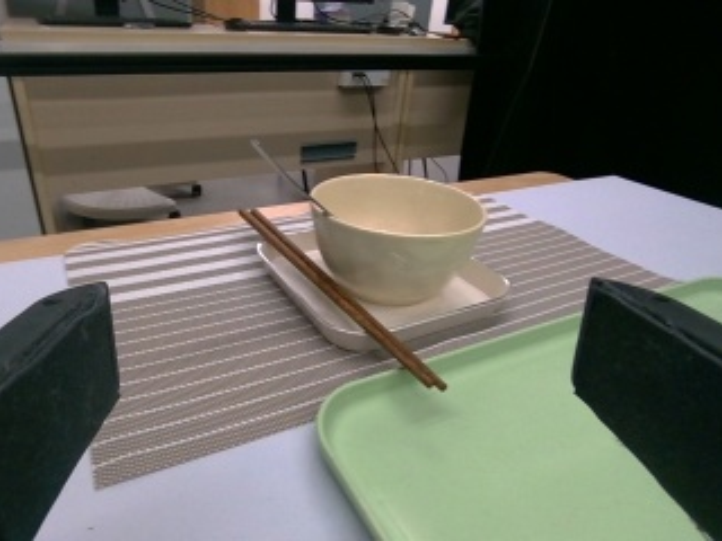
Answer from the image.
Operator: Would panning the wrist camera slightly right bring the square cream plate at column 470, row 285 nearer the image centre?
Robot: Yes.
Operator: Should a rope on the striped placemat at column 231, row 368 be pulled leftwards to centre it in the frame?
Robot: No.
